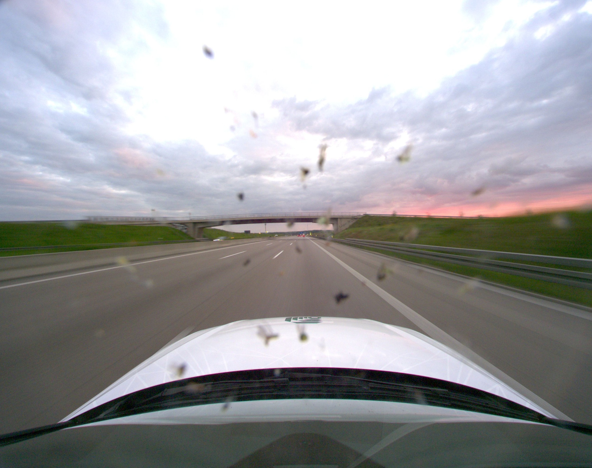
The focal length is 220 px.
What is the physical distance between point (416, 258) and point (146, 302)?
442 inches

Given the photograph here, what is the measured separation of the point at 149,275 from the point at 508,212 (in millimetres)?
19118

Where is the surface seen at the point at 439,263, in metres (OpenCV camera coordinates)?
(6.00, 1.29, 9.56)

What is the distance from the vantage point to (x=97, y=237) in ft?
119

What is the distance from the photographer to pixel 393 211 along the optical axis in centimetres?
6024

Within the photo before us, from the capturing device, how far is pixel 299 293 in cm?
559

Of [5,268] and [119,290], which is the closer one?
[119,290]

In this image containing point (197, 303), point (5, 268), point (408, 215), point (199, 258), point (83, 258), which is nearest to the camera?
point (197, 303)

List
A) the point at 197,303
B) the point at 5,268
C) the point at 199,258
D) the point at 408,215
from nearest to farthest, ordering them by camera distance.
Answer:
the point at 197,303 → the point at 5,268 → the point at 199,258 → the point at 408,215

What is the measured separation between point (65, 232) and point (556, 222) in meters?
51.3

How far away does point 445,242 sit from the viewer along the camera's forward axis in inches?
589

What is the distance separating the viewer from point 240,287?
21.3 ft

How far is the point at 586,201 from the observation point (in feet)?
32.6

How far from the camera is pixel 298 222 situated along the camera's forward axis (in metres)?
72.0

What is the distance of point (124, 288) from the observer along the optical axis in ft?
20.9

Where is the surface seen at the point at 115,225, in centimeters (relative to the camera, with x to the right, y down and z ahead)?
(-3680, -138, 4410)

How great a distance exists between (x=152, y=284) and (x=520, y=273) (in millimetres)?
10234

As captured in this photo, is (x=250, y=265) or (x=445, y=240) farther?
(x=445, y=240)

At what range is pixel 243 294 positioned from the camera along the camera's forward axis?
566 centimetres

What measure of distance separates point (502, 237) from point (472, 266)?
6.82m

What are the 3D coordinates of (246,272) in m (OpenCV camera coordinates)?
(-2.22, 1.59, 9.07)

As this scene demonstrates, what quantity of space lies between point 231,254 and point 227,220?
52.1 meters

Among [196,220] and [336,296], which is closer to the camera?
[336,296]
